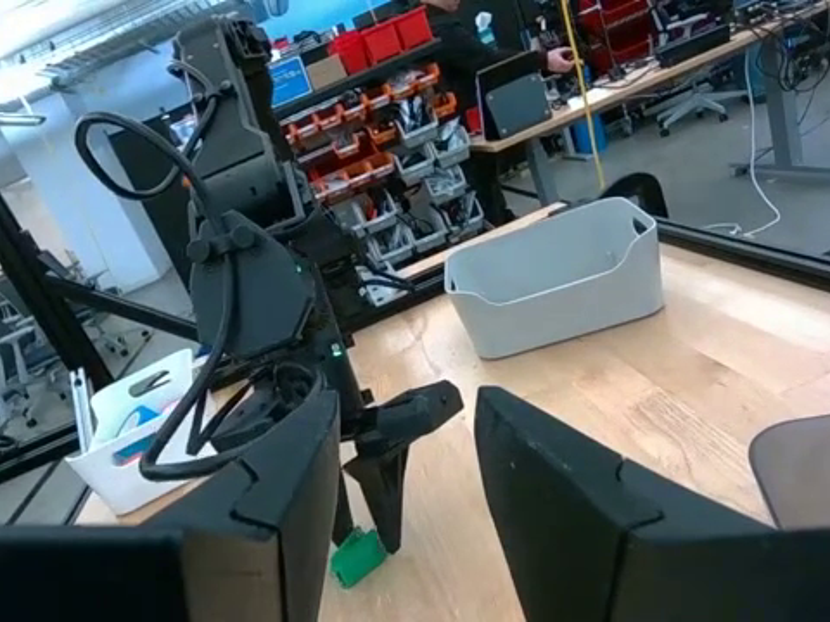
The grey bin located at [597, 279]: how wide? 17.9 cm.
